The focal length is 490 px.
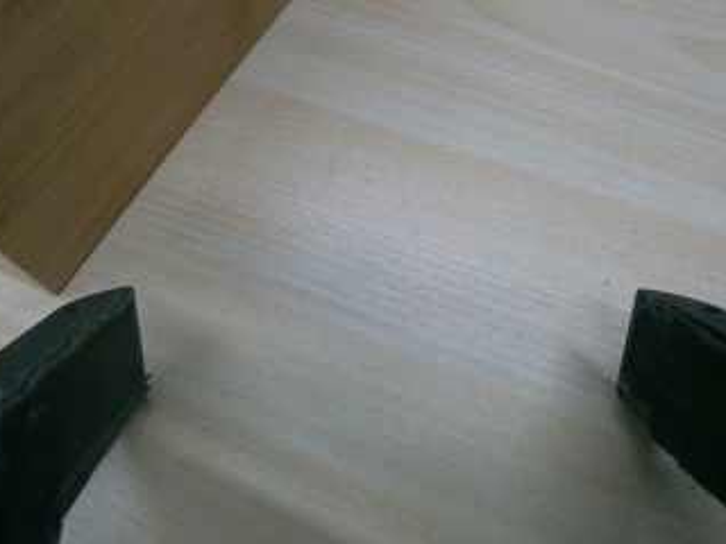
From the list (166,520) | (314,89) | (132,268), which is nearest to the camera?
(166,520)

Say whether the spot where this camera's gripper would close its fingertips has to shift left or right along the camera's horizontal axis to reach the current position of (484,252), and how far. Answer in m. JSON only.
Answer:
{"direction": "right", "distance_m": 0.024}

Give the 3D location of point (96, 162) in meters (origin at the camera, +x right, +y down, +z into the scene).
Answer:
(-0.055, -0.023, 0.098)

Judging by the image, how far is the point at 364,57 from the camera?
0.139 meters

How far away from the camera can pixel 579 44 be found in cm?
14.5

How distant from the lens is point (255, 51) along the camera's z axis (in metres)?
0.138

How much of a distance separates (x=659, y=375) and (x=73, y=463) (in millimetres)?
86

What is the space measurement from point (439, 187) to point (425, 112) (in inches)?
0.95

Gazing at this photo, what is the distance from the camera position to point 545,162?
124 mm

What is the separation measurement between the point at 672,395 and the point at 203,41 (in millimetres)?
121

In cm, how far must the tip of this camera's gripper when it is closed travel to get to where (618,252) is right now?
5.5

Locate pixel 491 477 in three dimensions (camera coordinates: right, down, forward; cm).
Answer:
(2.3, 3.7, 9.1)

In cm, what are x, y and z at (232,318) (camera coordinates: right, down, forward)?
(-2.7, 1.0, 10.1)

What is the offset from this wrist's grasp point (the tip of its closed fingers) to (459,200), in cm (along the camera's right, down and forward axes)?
(2.0, -2.3, 0.5)

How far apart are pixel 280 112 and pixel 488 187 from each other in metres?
0.057

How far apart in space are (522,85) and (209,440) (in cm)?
11.9

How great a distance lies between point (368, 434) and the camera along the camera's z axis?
0.093 meters

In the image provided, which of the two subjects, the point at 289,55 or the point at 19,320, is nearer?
the point at 19,320

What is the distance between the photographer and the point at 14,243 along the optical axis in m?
0.086

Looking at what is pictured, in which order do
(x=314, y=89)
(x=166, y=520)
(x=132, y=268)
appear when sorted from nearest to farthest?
(x=166, y=520)
(x=132, y=268)
(x=314, y=89)

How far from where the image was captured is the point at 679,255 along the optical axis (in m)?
0.114

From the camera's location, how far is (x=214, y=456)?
0.294ft

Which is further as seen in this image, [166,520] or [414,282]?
[414,282]

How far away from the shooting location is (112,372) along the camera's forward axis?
69 millimetres

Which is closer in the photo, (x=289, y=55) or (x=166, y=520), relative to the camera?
(x=166, y=520)

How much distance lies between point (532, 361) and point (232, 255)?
6.7 centimetres

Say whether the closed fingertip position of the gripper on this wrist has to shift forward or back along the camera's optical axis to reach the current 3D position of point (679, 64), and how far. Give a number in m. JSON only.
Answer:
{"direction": "forward", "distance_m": 0.030}
